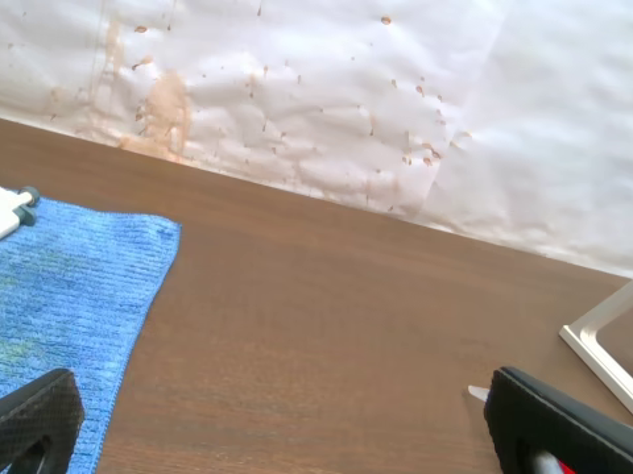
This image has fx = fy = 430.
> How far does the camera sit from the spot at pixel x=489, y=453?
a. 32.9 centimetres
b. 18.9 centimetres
a. 32.9 centimetres
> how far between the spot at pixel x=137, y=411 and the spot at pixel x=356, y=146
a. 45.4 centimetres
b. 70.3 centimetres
a. 45.4 centimetres
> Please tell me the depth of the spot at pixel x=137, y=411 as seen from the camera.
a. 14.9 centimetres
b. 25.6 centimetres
b. 25.6 centimetres
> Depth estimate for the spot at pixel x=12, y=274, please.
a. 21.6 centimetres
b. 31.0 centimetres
b. 31.0 centimetres
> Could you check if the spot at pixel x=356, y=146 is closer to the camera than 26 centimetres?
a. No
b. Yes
a. No
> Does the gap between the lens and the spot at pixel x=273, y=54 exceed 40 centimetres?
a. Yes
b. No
a. Yes
